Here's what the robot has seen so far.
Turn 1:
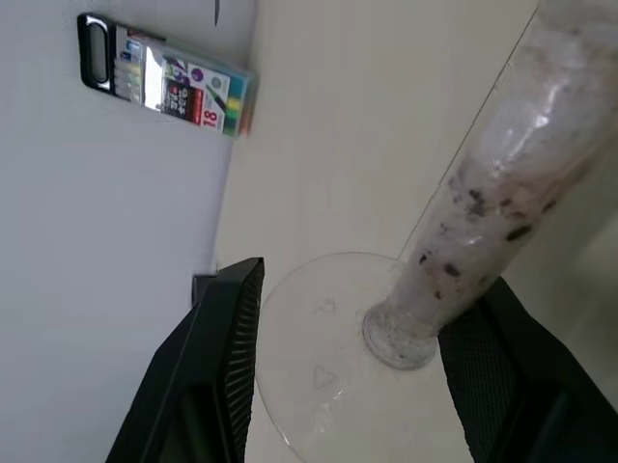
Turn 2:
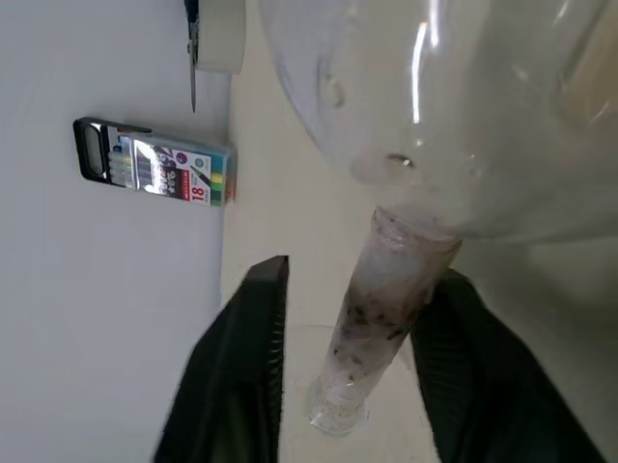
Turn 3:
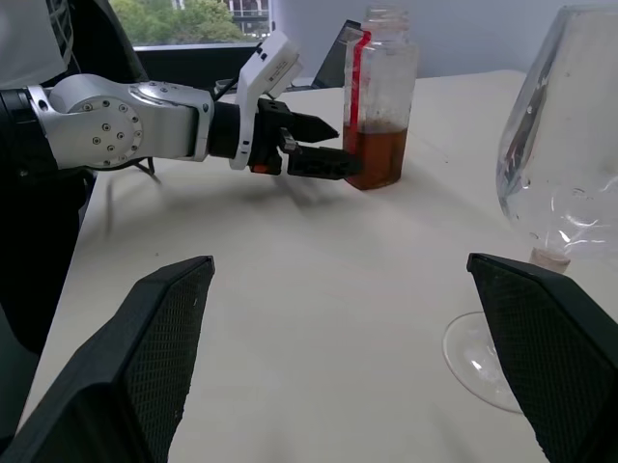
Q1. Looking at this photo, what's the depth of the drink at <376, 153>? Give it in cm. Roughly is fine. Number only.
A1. 37

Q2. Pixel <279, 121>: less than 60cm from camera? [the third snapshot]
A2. Yep

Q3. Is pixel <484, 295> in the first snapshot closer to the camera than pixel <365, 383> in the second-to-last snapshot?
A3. Yep

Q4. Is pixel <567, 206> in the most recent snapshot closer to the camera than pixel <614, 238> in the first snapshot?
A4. Nope

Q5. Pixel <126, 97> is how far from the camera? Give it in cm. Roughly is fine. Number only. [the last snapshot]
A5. 30

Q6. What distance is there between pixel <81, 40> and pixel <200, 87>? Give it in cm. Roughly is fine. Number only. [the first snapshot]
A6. 15

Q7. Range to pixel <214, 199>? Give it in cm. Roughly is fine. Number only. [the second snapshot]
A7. 47

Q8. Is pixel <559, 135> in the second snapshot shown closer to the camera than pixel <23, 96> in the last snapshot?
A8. Yep

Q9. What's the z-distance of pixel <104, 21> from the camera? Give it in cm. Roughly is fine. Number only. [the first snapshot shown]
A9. 42

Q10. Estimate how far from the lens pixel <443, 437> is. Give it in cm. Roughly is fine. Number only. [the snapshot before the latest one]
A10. 7

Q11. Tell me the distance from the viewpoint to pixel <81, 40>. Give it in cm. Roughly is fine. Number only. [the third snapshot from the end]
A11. 42

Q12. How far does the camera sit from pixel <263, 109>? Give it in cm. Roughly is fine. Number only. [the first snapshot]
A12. 39

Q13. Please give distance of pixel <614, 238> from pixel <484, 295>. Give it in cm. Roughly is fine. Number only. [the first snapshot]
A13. 3

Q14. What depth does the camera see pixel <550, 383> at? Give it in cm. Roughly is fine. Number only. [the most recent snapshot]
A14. 7

